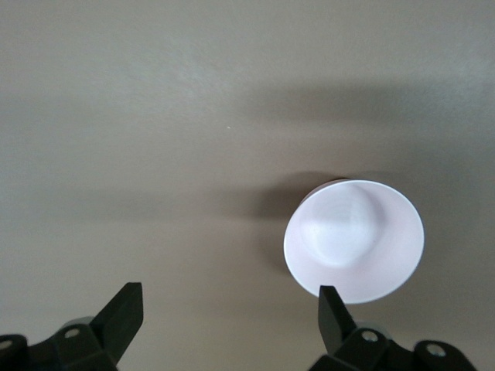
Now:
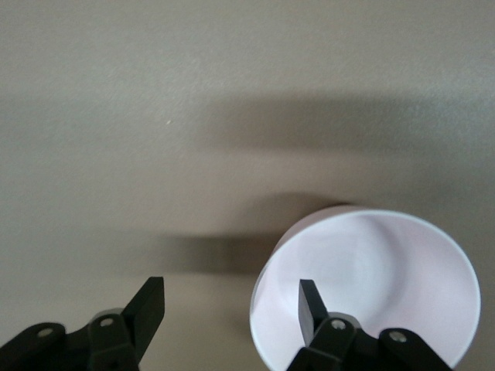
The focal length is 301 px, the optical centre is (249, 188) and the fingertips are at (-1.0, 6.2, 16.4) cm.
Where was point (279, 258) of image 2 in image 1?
[300, 213]
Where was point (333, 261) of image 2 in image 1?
[337, 216]
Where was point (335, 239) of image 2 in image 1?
[338, 201]
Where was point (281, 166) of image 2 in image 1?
[303, 142]
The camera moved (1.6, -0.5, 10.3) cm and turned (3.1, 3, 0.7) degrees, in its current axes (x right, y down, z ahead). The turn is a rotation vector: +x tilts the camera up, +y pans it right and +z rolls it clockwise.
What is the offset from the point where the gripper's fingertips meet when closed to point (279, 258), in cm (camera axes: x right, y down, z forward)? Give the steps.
Match in image 1: (300, 213)
Lens distortion: small
Corrected for the turn = (300, 213) rotated by (-3.1, -3, -0.7) degrees = (285, 229)
Disparity in y = 229 − 258 = -29 px
Pixels from centre = 229 − 188 = 41 px
Depth = (focal length × move down − pixels from centre × move ahead) ÷ disparity = (301 × (-0.5) − 41 × 10.3) ÷ (-29) = (-150.5 − 422.3) ÷ (-29) = -572.8 ÷ (-29) = 19.8 cm
Right of the camera = (x − centre x) × depth ÷ focal length = (279 − 249) × 19.8 ÷ 301 = 2.0 cm
Down from the camera = (y − centre y) × depth ÷ focal length = (258 − 188) × 19.8 ÷ 301 = 4.6 cm
Offset = (right, down, depth) − fingertips = (2.0, 4.6, 19.8) − (-1.0, 6.2, 16.4) = (3.0, -1.6, 3.4) cm
Would closing now pinch that exact spot? no
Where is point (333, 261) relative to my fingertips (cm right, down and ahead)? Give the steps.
Match in image 1: (337, 216)
Lens distortion: small
Corrected for the turn = (337, 216) rotated by (-3.1, -3, -0.7) degrees = (321, 231)
Disparity in y = 231 − 261 = -30 px
Pixels from centre = 231 − 188 = 43 px
Depth = (focal length × move down − pixels from centre × move ahead) ÷ disparity = (301 × (-0.5) − 43 × 10.3) ÷ (-30) = (-150.5 − 442.9) ÷ (-30) = -593.4 ÷ (-30) = 19.8 cm
Right of the camera = (x − centre x) × depth ÷ focal length = (333 − 249) × 19.8 ÷ 301 = 5.5 cm
Down from the camera = (y − centre y) × depth ÷ focal length = (261 − 188) × 19.8 ÷ 301 = 4.8 cm
Offset = (right, down, depth) − fingertips = (5.5, 4.8, 19.8) − (-1.0, 6.2, 16.4) = (6.5, -1.4, 3.4) cm
Would closing now pinch that exact spot? no
